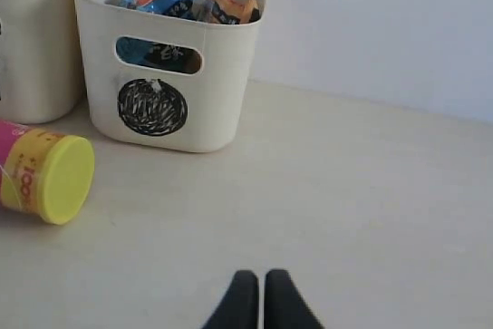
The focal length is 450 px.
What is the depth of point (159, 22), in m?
0.385
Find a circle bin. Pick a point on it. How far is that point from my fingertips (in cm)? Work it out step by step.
Where the fingertips would meet: pixel (265, 299), depth: about 12.0 cm
Circle bin: pixel (174, 83), depth: about 42.5 cm
Forward = object depth - fingertip depth = 42.5 - 12.0 = 30.5 cm
Right of the fingertips: about -8.7 cm
Down from the fingertips: about -12.5 cm
Straight-line distance = sqrt(forward^2 + right^2 + down^2) = sqrt(30.5^2 + (-8.7)^2 + (-12.5)^2) = 34.1 cm
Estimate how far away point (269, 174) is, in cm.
48.0
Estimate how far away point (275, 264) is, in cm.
37.4
